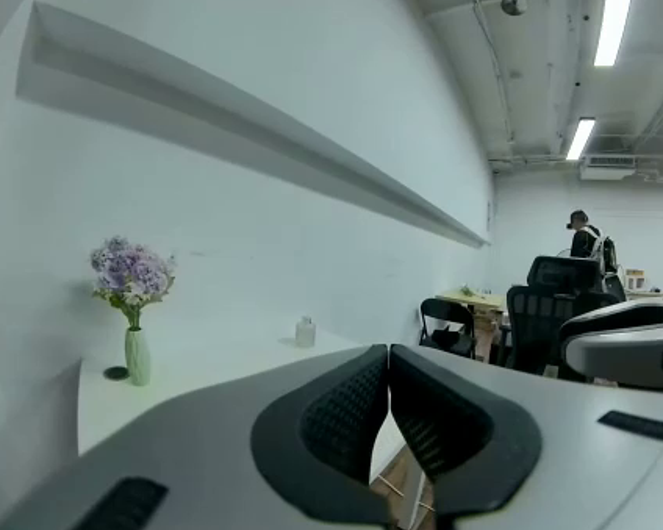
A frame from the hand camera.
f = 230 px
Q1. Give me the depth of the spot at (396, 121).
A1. 42.1 inches

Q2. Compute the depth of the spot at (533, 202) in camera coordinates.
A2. 131.6 inches

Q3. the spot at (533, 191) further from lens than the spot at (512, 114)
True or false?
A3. true

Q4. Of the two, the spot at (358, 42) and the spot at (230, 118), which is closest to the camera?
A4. the spot at (230, 118)

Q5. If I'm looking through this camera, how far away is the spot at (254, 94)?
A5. 21.9 inches

